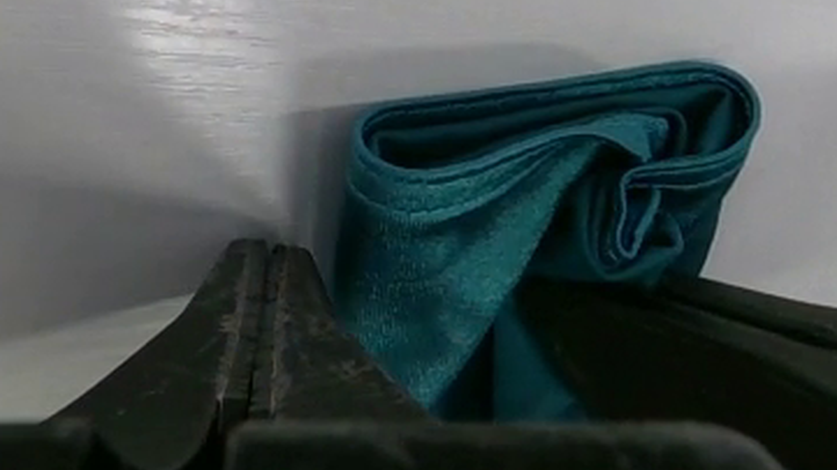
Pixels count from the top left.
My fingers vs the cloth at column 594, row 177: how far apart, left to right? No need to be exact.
right 6 centimeters
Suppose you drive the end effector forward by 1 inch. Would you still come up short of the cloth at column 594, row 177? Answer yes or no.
no
